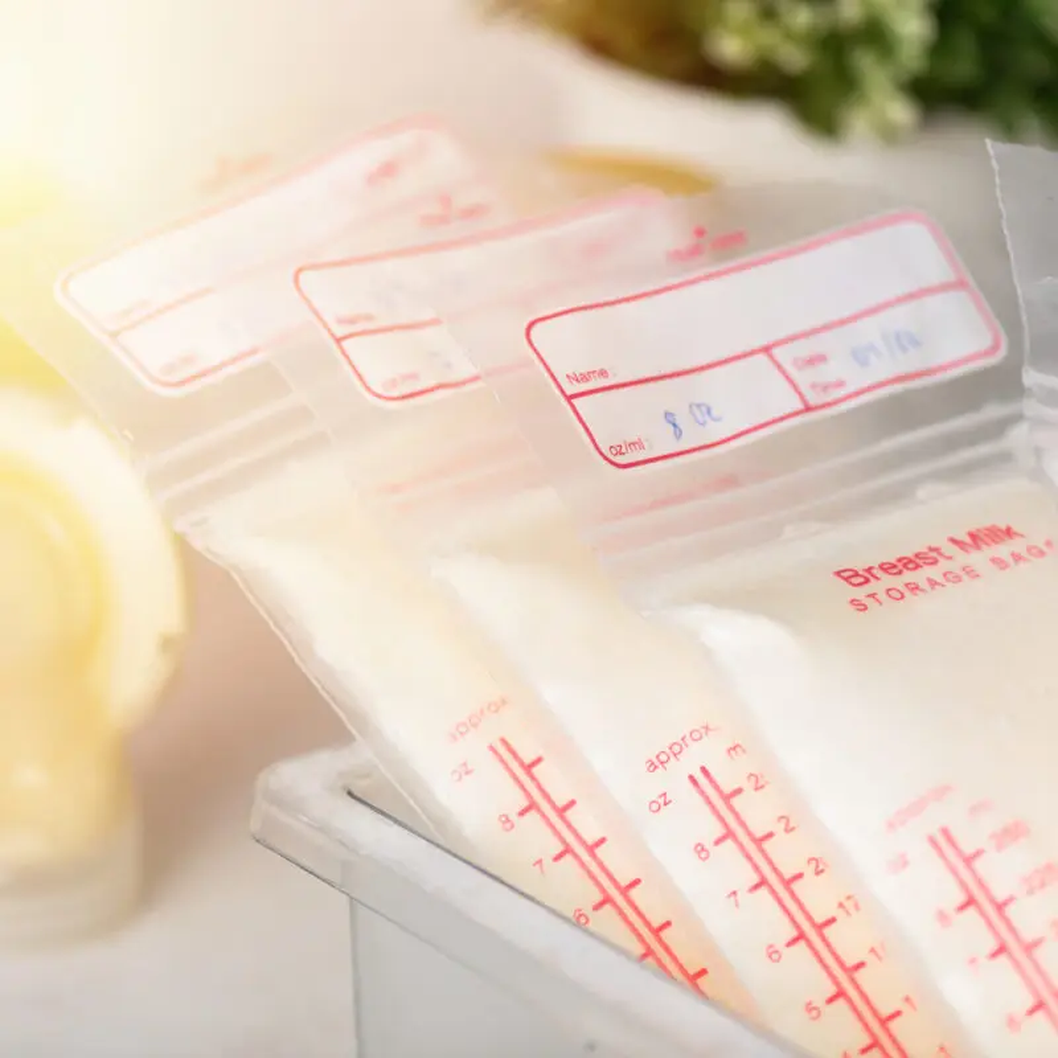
Tell me how far it is between the frosted plastic bag at 513,741 and the white label on bag at 769,340. Measure in m. 0.09 m
dist the spot at 128,848 to the spot at 622,17? Measure in m. 0.20 m
If you measured from the camera, would the spot at 1046,722 or the white label on bag at 769,340 be closer? the spot at 1046,722
What's the range from the camera to the frosted plastic bag at 513,741? Measure in m. 0.34 m
How far would I have to move to get from the spot at 61,862 to the spot at 1046,722 in a straight line? Measure in m. 0.19 m
Can you tell how far the spot at 622,17 is from the camera? Measure in m. 0.43 m
Report the depth value at the spot at 128,848. Measure in m. 0.41 m
